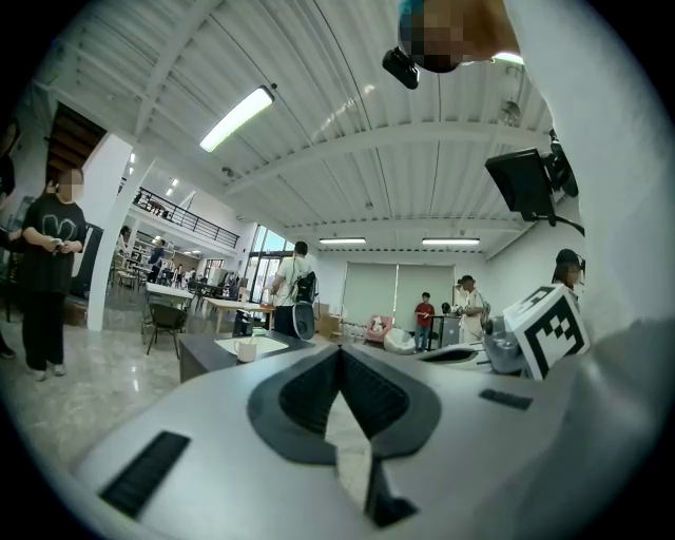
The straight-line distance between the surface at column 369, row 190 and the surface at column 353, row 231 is 1.0 meters.
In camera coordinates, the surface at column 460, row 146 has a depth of 1.1 meters.
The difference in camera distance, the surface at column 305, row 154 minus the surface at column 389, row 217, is -1.3 meters.
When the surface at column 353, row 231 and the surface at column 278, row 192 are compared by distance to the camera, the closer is the surface at column 278, row 192.
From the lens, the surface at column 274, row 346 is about 0.9 meters away.
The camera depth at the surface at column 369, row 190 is 2.1 meters.
